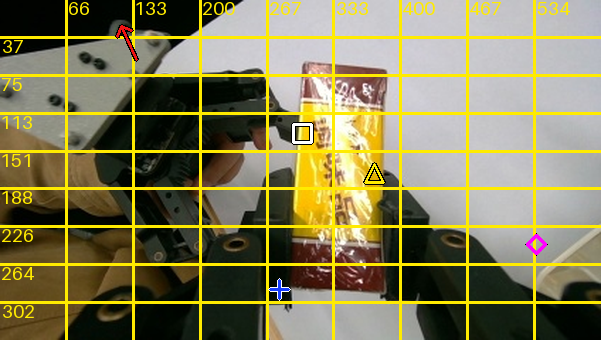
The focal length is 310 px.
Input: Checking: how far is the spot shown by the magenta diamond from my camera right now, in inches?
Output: 9.5
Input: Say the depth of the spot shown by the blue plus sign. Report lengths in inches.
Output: 3.1
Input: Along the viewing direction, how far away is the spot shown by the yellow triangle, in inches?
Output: 3.6
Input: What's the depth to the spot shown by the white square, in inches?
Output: 3.7
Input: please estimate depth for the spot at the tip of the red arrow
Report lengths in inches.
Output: 6.0
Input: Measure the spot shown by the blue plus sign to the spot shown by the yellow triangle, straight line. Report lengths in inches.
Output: 1.7
